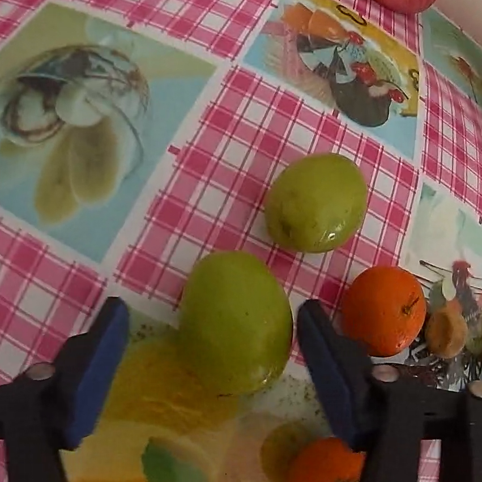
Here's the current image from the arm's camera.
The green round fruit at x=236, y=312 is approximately 36 millimeters in width.
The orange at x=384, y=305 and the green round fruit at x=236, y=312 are 62 millimeters apart.
